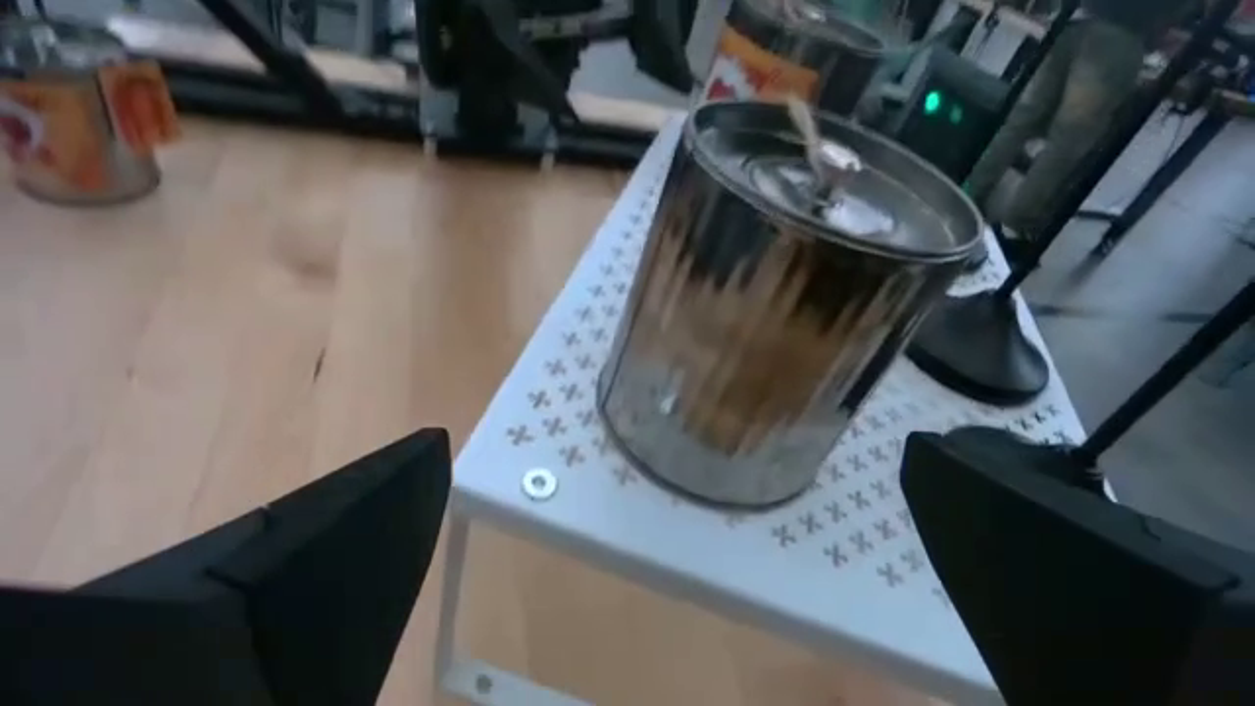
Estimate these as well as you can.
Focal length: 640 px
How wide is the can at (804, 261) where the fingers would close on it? The can at (804, 261) is approximately 68 mm in width.
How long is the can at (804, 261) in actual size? The longest visible dimension of the can at (804, 261) is 110 mm.
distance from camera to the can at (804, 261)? The can at (804, 261) has a depth from the camera of 136 mm.
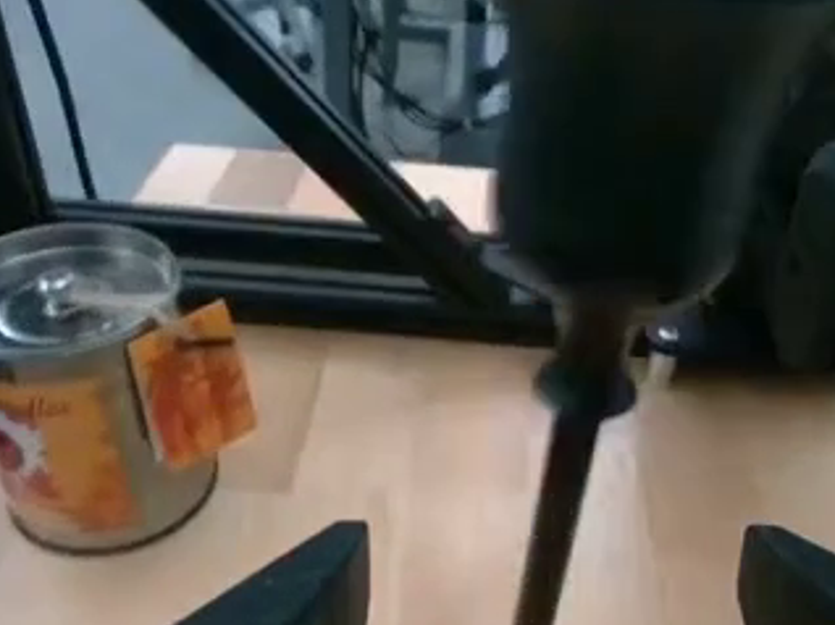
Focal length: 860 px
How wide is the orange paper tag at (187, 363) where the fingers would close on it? The orange paper tag at (187, 363) is approximately 34 mm in width.
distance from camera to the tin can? The tin can has a depth from the camera of 268 mm.
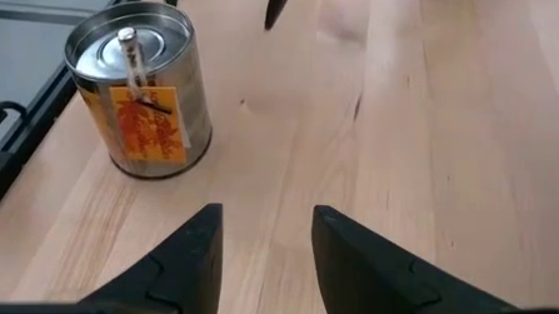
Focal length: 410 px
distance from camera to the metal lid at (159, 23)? The metal lid at (159, 23) has a depth from the camera of 244 mm.
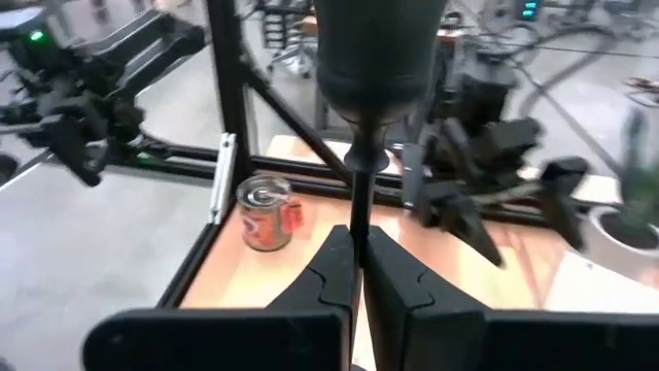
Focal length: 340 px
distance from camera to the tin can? The tin can has a depth from the camera of 479 mm.
